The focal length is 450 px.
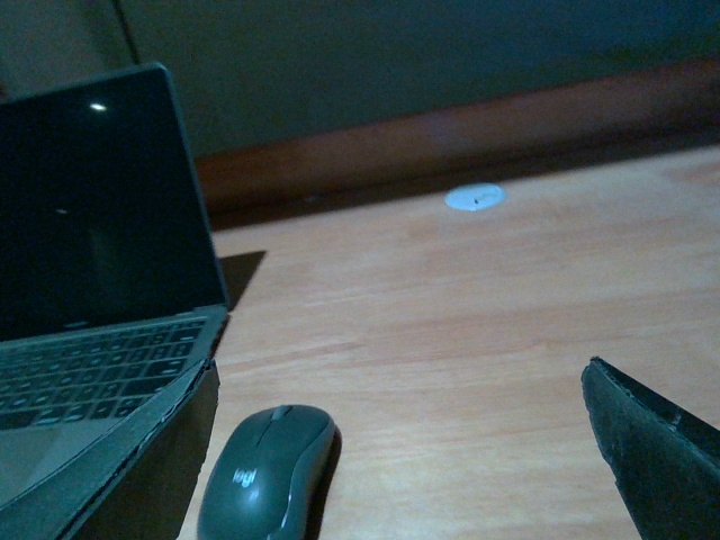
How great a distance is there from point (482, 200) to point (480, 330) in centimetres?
21.2

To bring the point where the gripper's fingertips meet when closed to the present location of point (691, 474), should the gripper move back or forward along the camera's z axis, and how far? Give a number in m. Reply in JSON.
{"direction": "back", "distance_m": 0.029}

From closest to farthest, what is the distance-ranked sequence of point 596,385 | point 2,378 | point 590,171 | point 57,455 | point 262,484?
point 596,385
point 262,484
point 57,455
point 2,378
point 590,171

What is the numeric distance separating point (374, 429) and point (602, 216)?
299 millimetres

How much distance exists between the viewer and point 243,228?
0.552 meters

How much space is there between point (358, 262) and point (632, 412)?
350 millimetres

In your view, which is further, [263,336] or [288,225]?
[288,225]

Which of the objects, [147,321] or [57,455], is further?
[147,321]

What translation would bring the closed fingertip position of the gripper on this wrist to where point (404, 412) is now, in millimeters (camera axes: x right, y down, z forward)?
(19, 60, 168)

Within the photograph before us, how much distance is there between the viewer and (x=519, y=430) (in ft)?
0.796

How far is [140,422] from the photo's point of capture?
0.249ft

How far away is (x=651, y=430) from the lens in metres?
0.079

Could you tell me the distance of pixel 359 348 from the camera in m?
0.325

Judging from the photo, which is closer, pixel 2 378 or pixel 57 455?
pixel 57 455

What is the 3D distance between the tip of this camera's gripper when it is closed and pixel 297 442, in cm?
14.4

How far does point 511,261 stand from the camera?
37.9cm

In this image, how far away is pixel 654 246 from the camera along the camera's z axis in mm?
359

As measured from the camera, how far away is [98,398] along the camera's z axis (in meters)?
0.312

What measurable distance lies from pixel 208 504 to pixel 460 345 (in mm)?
181

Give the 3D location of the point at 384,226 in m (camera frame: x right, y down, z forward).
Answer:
(0.026, -0.052, 0.482)

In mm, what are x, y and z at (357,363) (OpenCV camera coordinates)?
(-2, 62, 312)

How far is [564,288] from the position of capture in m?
0.337

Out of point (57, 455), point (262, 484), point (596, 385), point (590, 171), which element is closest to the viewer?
point (596, 385)

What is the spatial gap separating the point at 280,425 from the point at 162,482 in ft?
0.529

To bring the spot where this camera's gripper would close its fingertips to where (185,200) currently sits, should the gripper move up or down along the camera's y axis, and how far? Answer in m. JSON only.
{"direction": "up", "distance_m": 0.083}

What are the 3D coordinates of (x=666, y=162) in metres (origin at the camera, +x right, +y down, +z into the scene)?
(0.329, -0.121, 0.477)

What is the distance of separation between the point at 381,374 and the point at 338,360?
0.118ft
